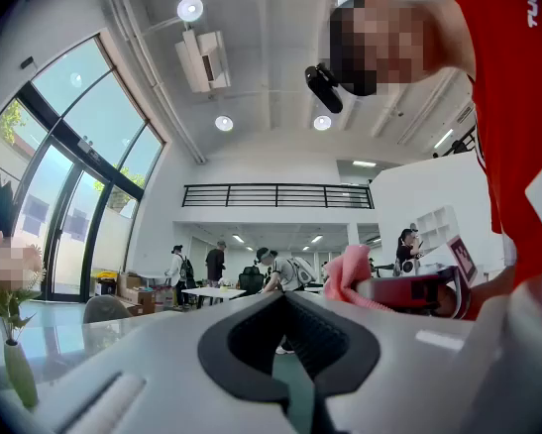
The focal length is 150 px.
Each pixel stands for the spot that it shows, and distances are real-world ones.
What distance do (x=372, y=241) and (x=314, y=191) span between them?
2.83 meters

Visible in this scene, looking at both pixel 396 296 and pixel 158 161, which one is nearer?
pixel 396 296

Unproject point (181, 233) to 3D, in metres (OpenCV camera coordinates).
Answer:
(-2.710, 0.485, 4.233)

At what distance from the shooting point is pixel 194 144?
4.11 metres

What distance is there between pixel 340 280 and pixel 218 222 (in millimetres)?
4144

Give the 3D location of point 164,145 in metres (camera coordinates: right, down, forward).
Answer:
(-2.986, -2.000, 3.550)

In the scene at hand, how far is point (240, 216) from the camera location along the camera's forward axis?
3.98 m

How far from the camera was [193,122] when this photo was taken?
13.256 ft

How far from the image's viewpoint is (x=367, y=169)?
4.61 metres

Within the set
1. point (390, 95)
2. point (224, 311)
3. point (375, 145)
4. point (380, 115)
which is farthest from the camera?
point (375, 145)

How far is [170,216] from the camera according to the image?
12.388 feet

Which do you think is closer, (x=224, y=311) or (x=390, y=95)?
(x=224, y=311)

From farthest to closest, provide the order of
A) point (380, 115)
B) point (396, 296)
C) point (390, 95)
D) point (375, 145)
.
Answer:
point (375, 145)
point (380, 115)
point (390, 95)
point (396, 296)

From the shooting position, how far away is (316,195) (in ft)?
13.55

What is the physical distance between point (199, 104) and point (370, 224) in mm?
5981

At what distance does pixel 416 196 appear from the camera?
2.35 meters

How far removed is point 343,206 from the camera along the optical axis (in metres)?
3.98

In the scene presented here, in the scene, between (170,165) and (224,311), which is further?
(170,165)

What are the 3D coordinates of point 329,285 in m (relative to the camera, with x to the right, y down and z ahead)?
(0.057, 0.069, 0.133)

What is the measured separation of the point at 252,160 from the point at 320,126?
2.32 m

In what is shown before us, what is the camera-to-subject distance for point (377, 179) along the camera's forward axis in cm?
380.7

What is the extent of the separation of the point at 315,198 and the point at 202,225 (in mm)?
3481

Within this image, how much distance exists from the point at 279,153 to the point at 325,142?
1634 mm
